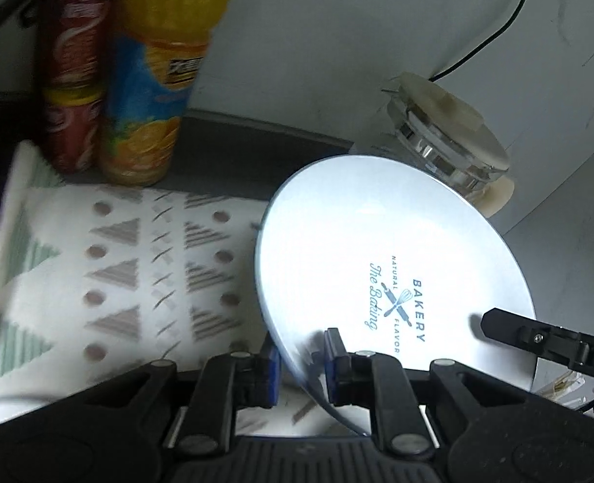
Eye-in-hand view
Input: How much is the distance from the blue label located at <162, 58> to the red can-like container located at <72, 73>, in inches?
Output: 3.5
Input: What's the camera's distance to the red can-like container located at <72, 73>, in inches?
Output: 9.6
Input: How far off is the surface at <268, 86> from whoever took this picture, in inches?
Output: 15.8
Input: closer to camera: the surface at <301, 267> or the blue label located at <162, 58>?
Output: surface at <301, 267>
Input: Less than 20 inches between the lens and the surface at <319, 171>? Reply YES or NO.
Output: YES.
Input: depth from camera for the surface at <500, 67>
In inches, please.
Output: 17.3
Input: How far is the surface at <268, 86> away from the surface at <61, 58>, in inches?
Output: 9.4
